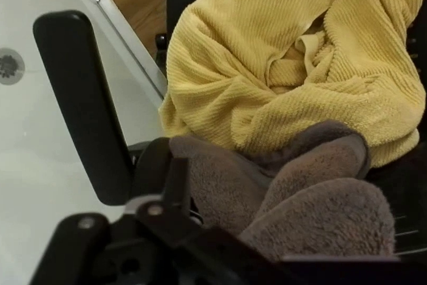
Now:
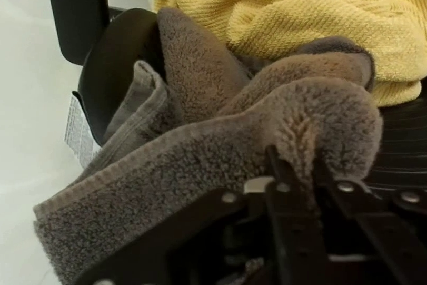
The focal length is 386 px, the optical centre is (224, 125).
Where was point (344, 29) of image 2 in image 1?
[330, 113]
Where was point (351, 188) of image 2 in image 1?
on the gripper
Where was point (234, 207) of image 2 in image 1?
on the gripper
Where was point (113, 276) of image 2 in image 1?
on the gripper
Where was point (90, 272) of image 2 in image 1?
on the gripper
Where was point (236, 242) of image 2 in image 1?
on the gripper
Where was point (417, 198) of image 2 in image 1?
on the gripper
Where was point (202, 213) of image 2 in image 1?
on the gripper
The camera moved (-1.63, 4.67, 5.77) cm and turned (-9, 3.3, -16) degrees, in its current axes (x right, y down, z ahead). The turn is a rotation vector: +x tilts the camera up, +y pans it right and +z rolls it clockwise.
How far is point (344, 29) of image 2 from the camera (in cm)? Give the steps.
In image 1: (330, 113)
Lens distortion: small
With the camera's turn undone = (330, 113) rotated by (9, -3.3, 16) degrees = (315, 80)
Parallax in y = 80 − 29 = 51 px
Pixels from centre = 80 − 125 = -45 px
Depth = (focal length × move down − pixels from centre × move ahead) ÷ parallax = (386 × 4.67 − (-45) × 5.77) ÷ 51 = (1802.62 − (-259.65)) ÷ 51 = 2062.27 ÷ 51 = 40.4 cm
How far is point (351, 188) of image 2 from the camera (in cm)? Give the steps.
In image 1: it moves with the camera, so can't triangulate
Depth by eye ≈ 12.8 cm
